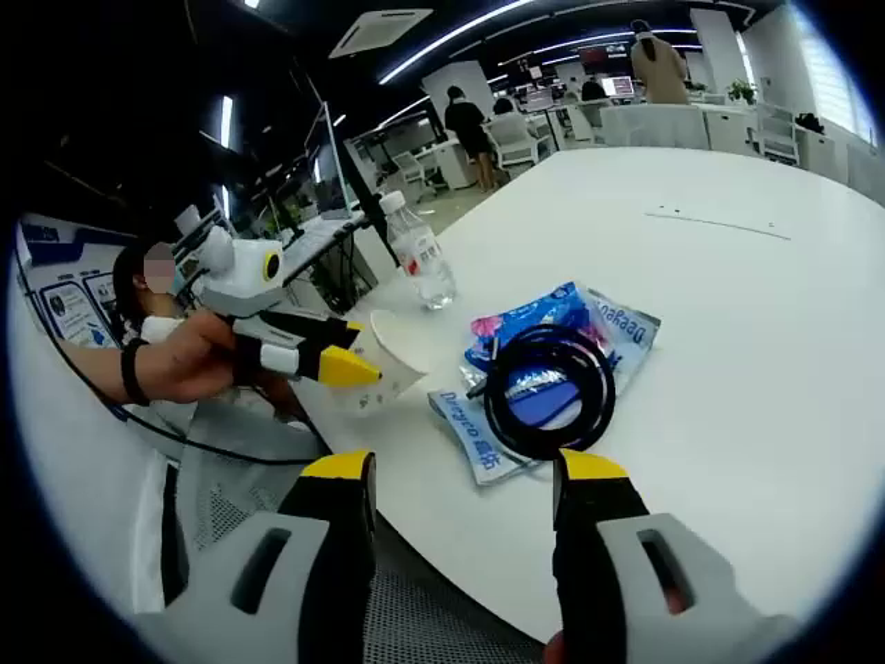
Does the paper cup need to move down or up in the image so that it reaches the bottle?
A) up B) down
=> A)
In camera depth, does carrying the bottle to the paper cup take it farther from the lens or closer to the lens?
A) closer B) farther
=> A)
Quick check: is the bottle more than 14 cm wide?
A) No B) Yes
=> A)
